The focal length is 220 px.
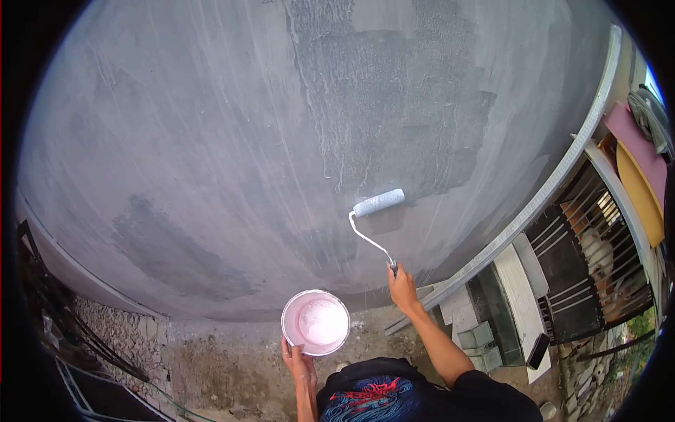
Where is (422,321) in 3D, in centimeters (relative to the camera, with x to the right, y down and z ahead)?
(18.0, 26.4, 46.4)

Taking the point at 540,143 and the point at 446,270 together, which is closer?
the point at 540,143

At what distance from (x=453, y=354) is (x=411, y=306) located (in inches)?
6.78

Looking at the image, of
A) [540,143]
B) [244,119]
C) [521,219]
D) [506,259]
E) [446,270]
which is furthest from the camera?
[446,270]

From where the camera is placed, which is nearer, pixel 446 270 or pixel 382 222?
pixel 382 222

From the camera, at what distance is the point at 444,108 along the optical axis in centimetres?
32.3

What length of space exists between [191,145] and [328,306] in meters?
0.575

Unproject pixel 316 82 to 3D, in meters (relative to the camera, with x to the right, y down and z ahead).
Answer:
(-0.046, -0.187, 0.266)

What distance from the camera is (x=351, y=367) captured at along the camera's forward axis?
0.495 metres

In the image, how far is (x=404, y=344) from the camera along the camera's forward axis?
1.232 m

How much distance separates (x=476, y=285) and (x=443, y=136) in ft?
3.093

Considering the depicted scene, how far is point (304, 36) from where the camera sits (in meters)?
0.207

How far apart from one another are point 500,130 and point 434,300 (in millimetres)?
775

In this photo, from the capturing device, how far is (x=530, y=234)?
74.4 cm

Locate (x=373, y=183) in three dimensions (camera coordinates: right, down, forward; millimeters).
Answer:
(51, -65, 450)

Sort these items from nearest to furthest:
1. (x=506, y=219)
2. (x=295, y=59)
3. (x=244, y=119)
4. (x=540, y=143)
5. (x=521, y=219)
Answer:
1. (x=295, y=59)
2. (x=244, y=119)
3. (x=540, y=143)
4. (x=521, y=219)
5. (x=506, y=219)

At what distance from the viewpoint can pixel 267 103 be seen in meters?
0.277

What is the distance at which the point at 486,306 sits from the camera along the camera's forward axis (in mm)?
867

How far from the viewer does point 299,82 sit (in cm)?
26.1

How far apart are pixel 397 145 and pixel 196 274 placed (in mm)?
839

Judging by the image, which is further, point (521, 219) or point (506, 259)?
point (506, 259)

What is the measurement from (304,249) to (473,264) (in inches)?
23.55

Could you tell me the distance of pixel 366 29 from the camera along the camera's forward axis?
210 mm
